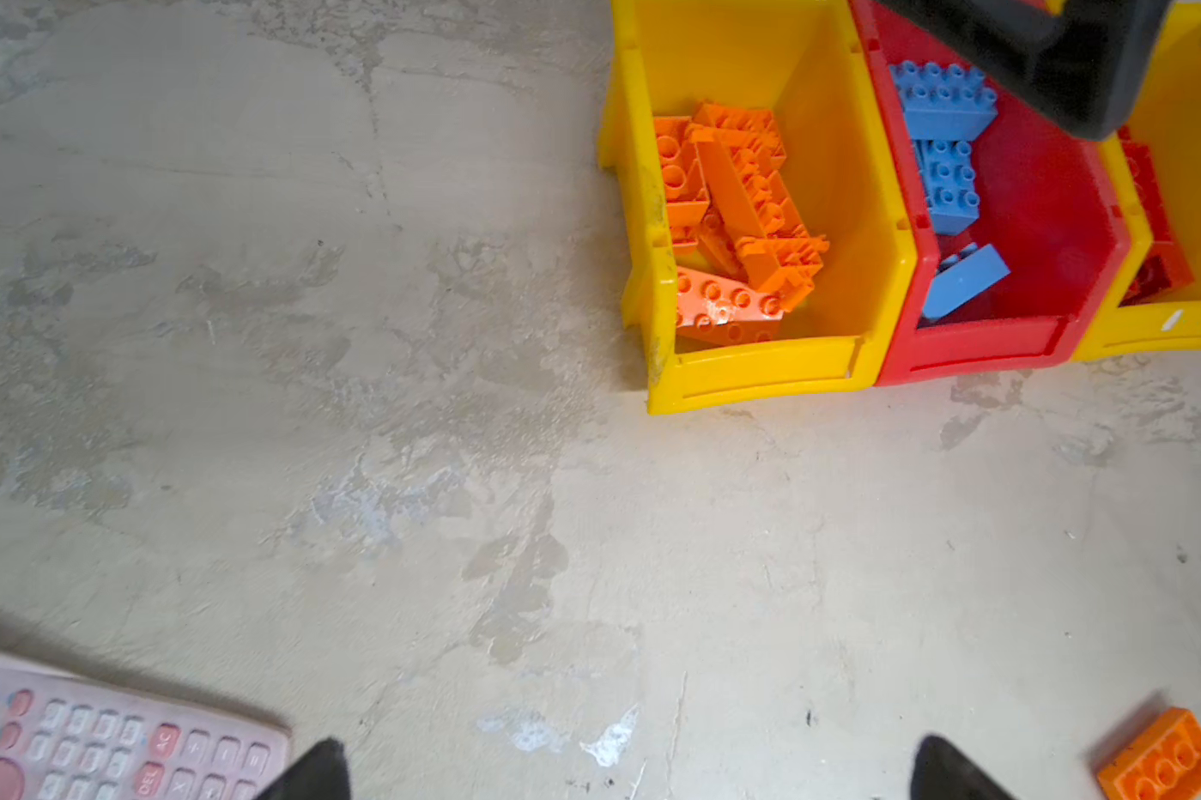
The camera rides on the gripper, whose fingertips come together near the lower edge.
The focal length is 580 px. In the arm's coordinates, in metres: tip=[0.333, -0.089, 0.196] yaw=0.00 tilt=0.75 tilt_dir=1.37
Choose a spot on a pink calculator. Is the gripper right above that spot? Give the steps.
Pink calculator: at (15, 792)
Going straight down, the gripper lands at: (552, 658)
Gap right in the picture: about -0.194 m
Gap up in the picture: about -0.038 m
Picture right, in the arm's axes = (cos(yaw), sin(yaw)) = (cos(0.00), sin(0.00)) = (1.000, 0.000)
Picture up, in the arm's axes = (-sin(yaw), cos(yaw)) = (0.000, 1.000)
Move = gap right * picture right + gap up * picture up = -0.194 * (1.000, 0.000) + (-0.038) * (0.000, 1.000) = (-0.194, -0.038) m
Target = tip + move = (0.333, -0.089) + (-0.194, -0.038) = (0.139, -0.127) m
Length of the move = sqrt((-0.194)^2 + (-0.038)^2) = 0.198 m
Lined up (within 0.02 m)? 0.198 >= 0.02, so no
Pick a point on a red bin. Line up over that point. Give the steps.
Red bin: at (979, 354)
Going straight down, the gripper lands at: (552, 658)
Gap right in the picture: about 0.219 m
Gap up in the picture: about 0.140 m
Picture right, in the arm's axes = (cos(yaw), sin(yaw)) = (cos(0.00), sin(0.00)) = (1.000, 0.000)
Picture up, in the arm's axes = (-sin(yaw), cos(yaw)) = (0.000, 1.000)
Move = gap right * picture right + gap up * picture up = 0.219 * (1.000, 0.000) + 0.140 * (0.000, 1.000) = (0.219, 0.140) m
Target = tip + move = (0.333, -0.089) + (0.219, 0.140) = (0.552, 0.051) m
Length of the move = sqrt(0.219^2 + 0.140^2) = 0.260 m
Lined up before the move (within 0.02 m)? 0.260 >= 0.02, so no
